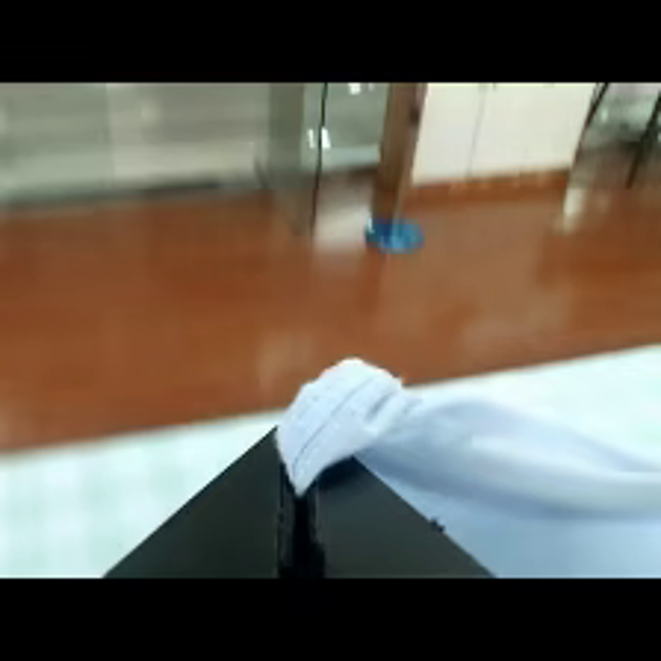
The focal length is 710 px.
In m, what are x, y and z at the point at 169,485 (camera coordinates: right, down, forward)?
(-0.159, 0.165, 0.816)

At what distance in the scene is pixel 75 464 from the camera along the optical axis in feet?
2.729

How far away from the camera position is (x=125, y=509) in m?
0.782

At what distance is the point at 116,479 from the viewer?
0.818 meters

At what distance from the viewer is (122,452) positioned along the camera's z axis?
0.851m

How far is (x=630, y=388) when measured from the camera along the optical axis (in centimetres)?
105.0

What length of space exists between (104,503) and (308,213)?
5.020ft

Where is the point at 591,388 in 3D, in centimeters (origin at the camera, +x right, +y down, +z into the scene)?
(41.7, 6.8, 104.2)

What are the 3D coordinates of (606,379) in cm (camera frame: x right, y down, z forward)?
(44.7, 5.6, 106.2)

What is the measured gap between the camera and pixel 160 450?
0.859 meters

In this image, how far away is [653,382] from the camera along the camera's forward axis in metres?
1.068

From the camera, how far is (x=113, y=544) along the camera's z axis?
0.744m

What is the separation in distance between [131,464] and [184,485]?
2.86 inches

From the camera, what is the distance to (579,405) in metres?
1.008
